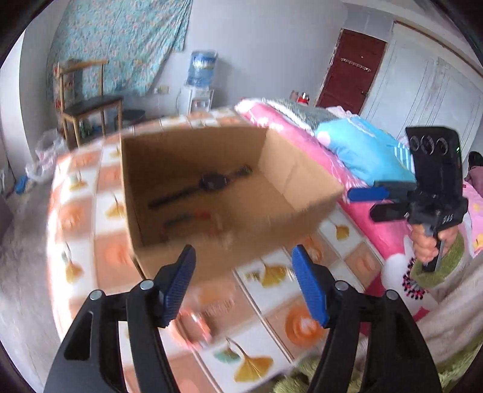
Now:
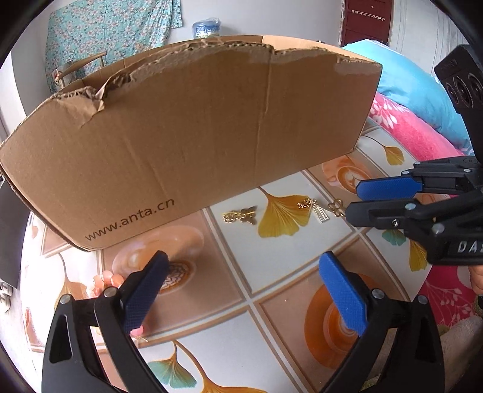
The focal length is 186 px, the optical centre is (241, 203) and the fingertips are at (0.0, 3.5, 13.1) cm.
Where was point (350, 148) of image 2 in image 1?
[313, 230]
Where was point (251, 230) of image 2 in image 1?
[258, 283]
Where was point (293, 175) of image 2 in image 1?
[277, 250]
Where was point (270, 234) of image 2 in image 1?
[267, 285]
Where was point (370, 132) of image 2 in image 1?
[329, 213]
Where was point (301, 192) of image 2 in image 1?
[281, 262]
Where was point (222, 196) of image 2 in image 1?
[240, 262]
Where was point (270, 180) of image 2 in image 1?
[265, 253]
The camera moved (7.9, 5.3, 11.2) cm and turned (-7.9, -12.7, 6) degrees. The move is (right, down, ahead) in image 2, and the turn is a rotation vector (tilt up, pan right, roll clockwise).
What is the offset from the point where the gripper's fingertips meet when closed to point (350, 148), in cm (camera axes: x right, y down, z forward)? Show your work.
Match in image 1: (313, 230)
Lens distortion: too large to triangulate
Depth by eye ≈ 17.3 cm
Right of the camera ≈ 12.0 cm
Down from the camera ≈ -6.0 cm
From the fingertips = (right, down, depth) − fingertips = (12.0, -6.0, 17.3) − (0.0, 3.5, 13.1) = (12.0, -9.5, 4.2) cm
If I closed now, would that point be between the fingertips? no
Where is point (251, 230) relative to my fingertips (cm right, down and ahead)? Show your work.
Match in image 1: (258, 283)
Lens distortion: small
With the camera's turn undone = (258, 283) rotated by (7.9, 12.7, -6) degrees = (306, 253)
Disparity in x = 306 − 251 = 55 px
Pixels from centre = 306 − 241 = 65 px
Depth = (focal length × move right − pixels from centre × move ahead) ÷ disparity = (186 × 7.9 − 65 × 11.2) ÷ 55 = (1469.4 − 728) ÷ 55 = 741.4 ÷ 55 = 13.5 cm
Right of the camera = (x − centre x) × depth ÷ focal length = (251 − 241) × 13.5 ÷ 186 = 0.7 cm
Down from the camera = (y − centre y) × depth ÷ focal length = (230 − 203) × 13.5 ÷ 186 = 2.0 cm
From the fingertips = (right, down, depth) − fingertips = (0.7, 2.0, 13.5) − (0.0, 3.5, 13.1) = (0.7, -1.5, 0.4) cm
If I closed now, would that point be between the fingertips? maybe
